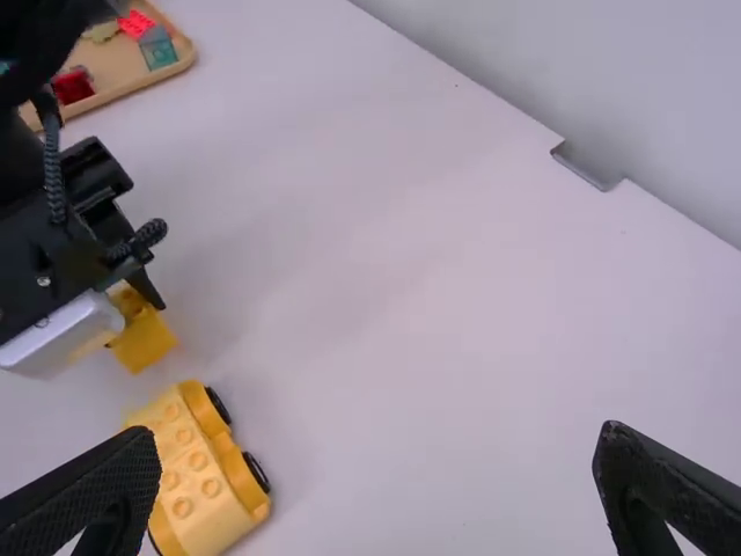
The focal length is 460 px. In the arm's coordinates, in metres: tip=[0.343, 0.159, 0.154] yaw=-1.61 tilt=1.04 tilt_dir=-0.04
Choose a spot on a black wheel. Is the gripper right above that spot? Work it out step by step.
Black wheel: at (214, 399)
Going straight down, the gripper lands at: (372, 534)
Error right in the image ≈ -0.096 m
Error up in the image ≈ 0.071 m
Image right, in the arm's axes = (cos(yaw), sin(yaw)) = (cos(-1.61), sin(-1.61)) = (-0.039, -0.999)
Image up, in the arm's axes = (-sin(yaw), cos(yaw)) = (0.999, -0.039)
Move = error right * image right + error up * image up = -0.096 * (-0.039, -0.999) + 0.071 * (0.999, -0.039) = (0.075, 0.093) m
Goal = tip + move = (0.343, 0.159) + (0.075, 0.093) = (0.418, 0.252) m
Length of the move = sqrt(0.075^2 + 0.093^2) = 0.119 m
Lined up (within 0.02 m)? 0.119 >= 0.02, so no
